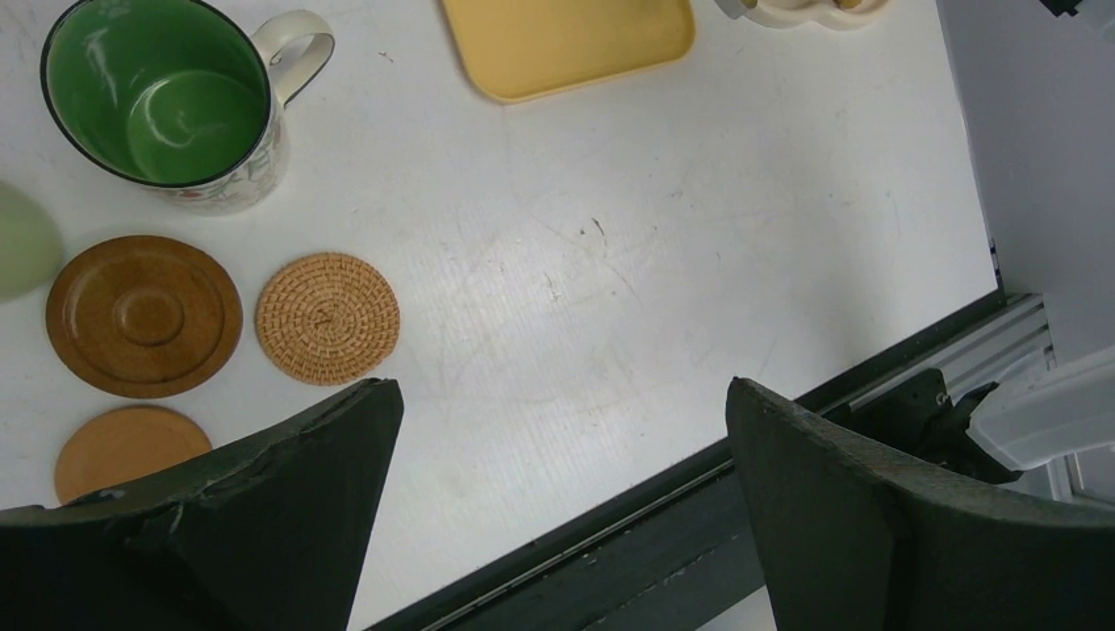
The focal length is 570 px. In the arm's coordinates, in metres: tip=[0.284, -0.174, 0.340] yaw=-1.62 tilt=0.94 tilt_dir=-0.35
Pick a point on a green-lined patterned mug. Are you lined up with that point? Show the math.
Green-lined patterned mug: pixel (168, 101)
Going straight down, the gripper lands at: (412, 344)
Gap right in the image: about -0.162 m
Gap up in the image: about 0.165 m
Image right, in the arm's axes = (cos(yaw), sin(yaw)) = (cos(-1.62), sin(-1.62)) = (-0.049, -0.999)
Image up, in the arm's axes = (-sin(yaw), cos(yaw)) = (0.999, -0.049)
Move = gap right * image right + gap up * image up = -0.162 * (-0.049, -0.999) + 0.165 * (0.999, -0.049) = (0.173, 0.154) m
Target = tip + move = (0.284, -0.174) + (0.173, 0.154) = (0.457, -0.020) m
Distance to move = sqrt(0.173^2 + 0.154^2) = 0.232 m
Lined up (within 0.02 m)? 0.232 >= 0.02, so no
